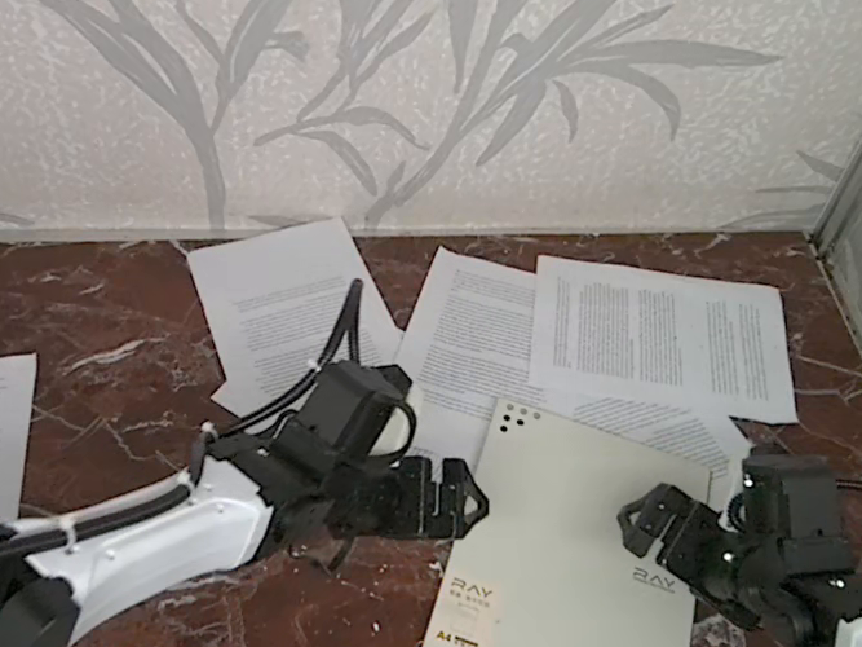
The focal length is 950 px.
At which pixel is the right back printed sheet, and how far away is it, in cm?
(717, 346), 113.8 cm
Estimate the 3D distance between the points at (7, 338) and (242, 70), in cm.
42.2
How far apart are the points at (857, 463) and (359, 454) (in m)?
0.630
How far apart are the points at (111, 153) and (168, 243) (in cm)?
13.6
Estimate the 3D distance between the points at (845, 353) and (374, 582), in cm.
64.7
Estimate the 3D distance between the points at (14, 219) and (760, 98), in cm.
94.5
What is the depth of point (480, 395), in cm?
108.1
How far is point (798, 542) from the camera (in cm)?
69.0
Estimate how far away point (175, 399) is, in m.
1.084
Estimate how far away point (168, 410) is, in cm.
107.0
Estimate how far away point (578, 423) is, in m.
1.059
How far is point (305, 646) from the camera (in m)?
0.902
